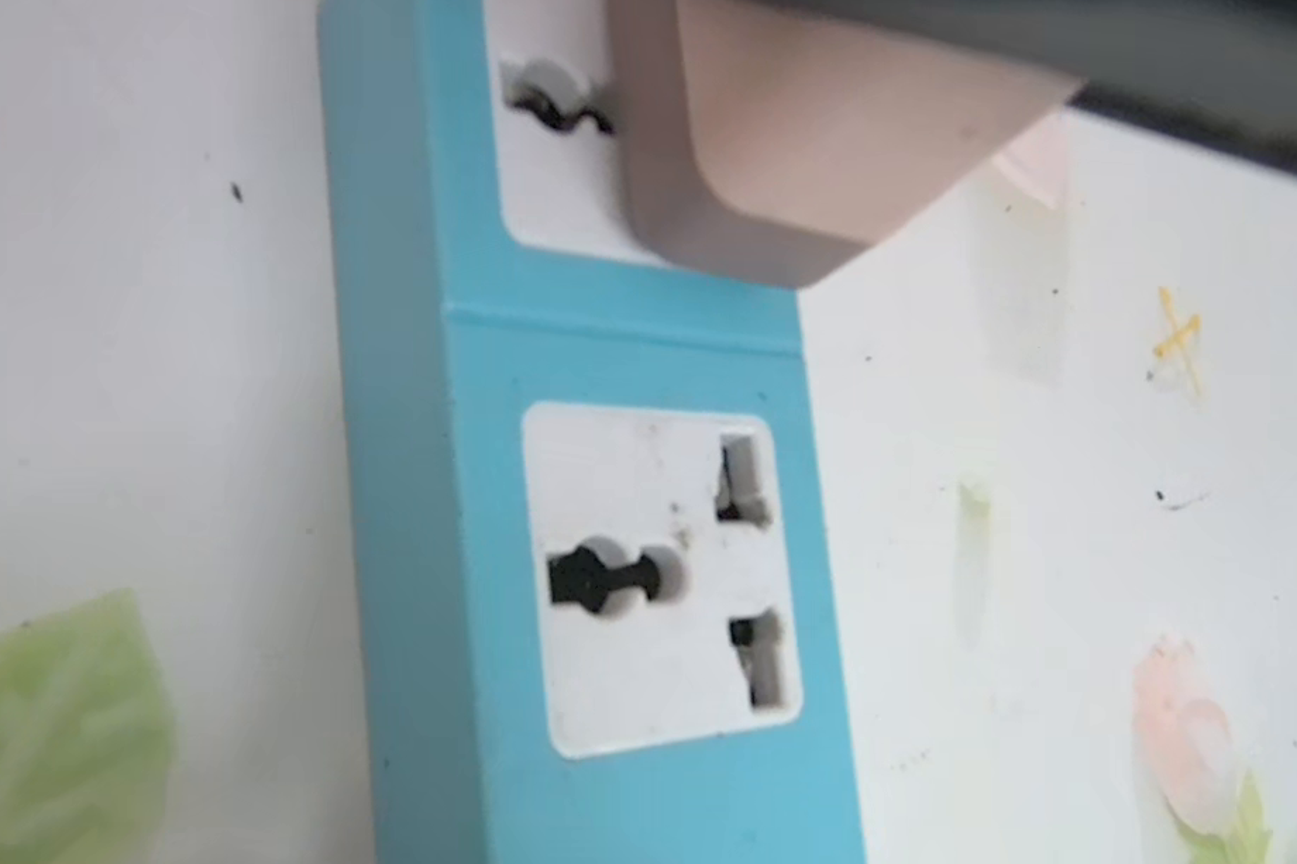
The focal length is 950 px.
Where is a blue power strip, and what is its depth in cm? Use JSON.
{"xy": [605, 699], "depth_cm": 9.6}
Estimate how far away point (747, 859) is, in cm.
10.1
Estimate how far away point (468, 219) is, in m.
0.096
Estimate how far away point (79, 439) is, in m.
0.103
